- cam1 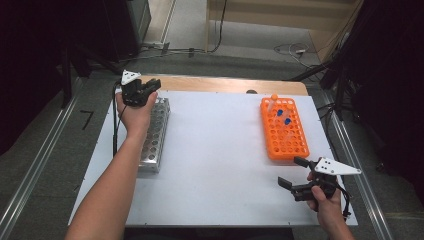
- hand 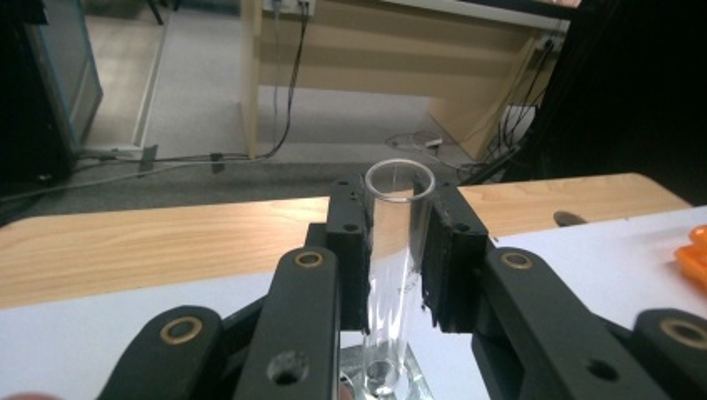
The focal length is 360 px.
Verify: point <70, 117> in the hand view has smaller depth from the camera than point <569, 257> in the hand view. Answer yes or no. No
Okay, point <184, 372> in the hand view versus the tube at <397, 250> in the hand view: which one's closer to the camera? Point <184, 372> in the hand view
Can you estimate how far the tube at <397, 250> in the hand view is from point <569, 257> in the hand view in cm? 32.2 cm
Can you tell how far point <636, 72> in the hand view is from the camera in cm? 112.8 cm
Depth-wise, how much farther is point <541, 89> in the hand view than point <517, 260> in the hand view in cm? 161.1 cm
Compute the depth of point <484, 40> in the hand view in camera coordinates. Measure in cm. 152.3 cm
